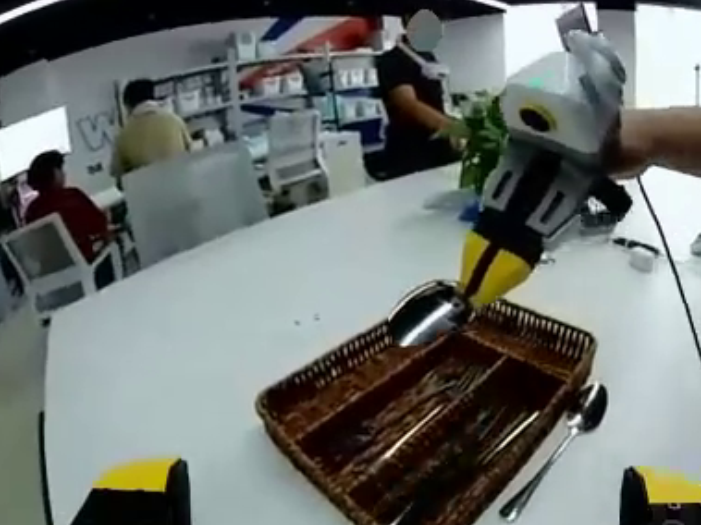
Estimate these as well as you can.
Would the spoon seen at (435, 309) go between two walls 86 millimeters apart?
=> Yes
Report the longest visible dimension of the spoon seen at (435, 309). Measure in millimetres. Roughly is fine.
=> 57 millimeters
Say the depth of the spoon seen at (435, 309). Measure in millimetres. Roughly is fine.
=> 261 millimeters
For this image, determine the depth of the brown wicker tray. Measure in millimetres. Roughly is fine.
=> 370 millimeters
